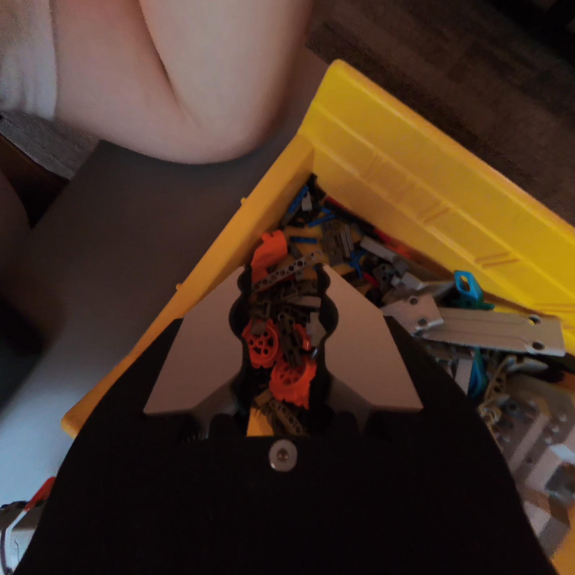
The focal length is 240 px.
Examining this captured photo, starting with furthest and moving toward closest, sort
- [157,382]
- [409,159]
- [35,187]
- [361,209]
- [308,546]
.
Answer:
[35,187], [361,209], [409,159], [157,382], [308,546]

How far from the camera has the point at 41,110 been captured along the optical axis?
155mm

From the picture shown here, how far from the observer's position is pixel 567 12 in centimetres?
80.6

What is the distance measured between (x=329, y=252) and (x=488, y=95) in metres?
1.21

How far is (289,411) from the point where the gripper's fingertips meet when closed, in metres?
0.11

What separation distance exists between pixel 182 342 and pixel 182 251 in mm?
155

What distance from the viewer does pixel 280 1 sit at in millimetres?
122

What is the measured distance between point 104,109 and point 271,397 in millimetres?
230

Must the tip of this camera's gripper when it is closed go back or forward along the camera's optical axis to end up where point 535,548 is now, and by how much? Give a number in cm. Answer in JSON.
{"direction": "back", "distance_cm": 11.1}

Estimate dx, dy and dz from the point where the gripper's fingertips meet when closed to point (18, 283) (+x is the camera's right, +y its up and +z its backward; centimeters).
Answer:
(-24.4, -0.9, -6.7)

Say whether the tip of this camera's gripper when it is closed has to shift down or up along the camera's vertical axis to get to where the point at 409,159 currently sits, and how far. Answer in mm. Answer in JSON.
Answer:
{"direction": "up", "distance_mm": 54}

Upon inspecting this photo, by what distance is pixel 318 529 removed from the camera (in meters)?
0.04

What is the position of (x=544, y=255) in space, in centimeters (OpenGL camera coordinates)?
(12.9, 1.6, -12.1)

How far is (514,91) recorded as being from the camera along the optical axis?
2.933 ft

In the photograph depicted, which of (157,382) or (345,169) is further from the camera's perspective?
(345,169)

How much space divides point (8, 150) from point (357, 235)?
18.47 inches

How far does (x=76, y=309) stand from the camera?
0.716 feet

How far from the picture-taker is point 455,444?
0.06m

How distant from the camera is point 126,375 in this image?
0.235 ft

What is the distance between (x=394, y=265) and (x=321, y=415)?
123mm

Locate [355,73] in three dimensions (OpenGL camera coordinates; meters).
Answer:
(0.031, 0.098, -0.110)

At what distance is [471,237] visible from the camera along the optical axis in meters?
0.14

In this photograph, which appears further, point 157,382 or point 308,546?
point 157,382

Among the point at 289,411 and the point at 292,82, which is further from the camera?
the point at 292,82

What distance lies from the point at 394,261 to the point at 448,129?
1.05 metres

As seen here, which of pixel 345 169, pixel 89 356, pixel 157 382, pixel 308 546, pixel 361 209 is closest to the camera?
pixel 308 546

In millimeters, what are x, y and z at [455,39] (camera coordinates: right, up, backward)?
(630, 926, -902)
